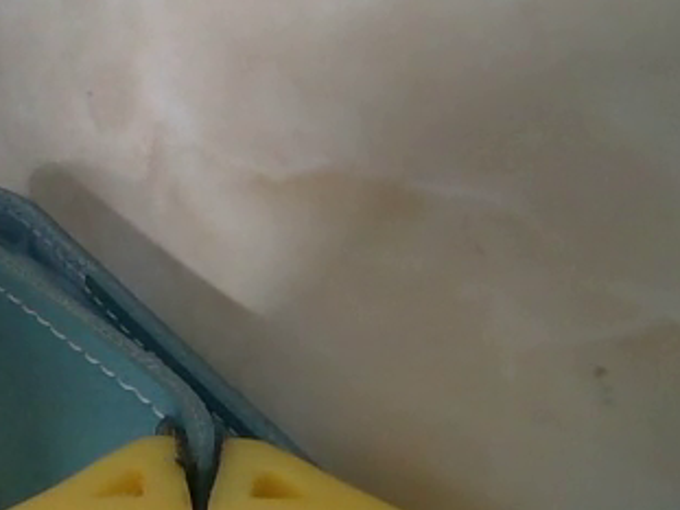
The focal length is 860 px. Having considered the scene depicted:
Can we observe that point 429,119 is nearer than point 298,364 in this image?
Yes

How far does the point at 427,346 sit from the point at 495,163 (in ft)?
0.065

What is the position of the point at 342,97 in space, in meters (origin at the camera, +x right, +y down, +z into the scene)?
(0.000, -0.015, 0.080)

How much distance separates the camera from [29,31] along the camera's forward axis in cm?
11.2

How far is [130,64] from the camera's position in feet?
0.325

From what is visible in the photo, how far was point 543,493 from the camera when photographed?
3.13 inches

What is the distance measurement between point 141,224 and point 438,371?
4.4 cm

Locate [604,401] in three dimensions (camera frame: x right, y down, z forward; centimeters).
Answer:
(2.0, 1.1, 7.3)

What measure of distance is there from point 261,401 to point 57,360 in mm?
26

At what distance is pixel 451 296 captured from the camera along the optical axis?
0.079m

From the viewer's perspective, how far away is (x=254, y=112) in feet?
0.289

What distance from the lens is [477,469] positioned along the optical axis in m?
0.084

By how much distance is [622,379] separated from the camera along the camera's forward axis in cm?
7.1

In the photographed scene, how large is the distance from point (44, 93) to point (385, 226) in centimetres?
5.8

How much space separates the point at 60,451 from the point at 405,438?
4.9cm

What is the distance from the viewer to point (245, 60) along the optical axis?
0.086m

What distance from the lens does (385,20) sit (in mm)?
74

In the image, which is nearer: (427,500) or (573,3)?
(573,3)

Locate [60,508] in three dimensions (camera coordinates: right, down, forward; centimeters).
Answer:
(-2.4, 2.2, 7.4)

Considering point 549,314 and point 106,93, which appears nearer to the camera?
point 549,314
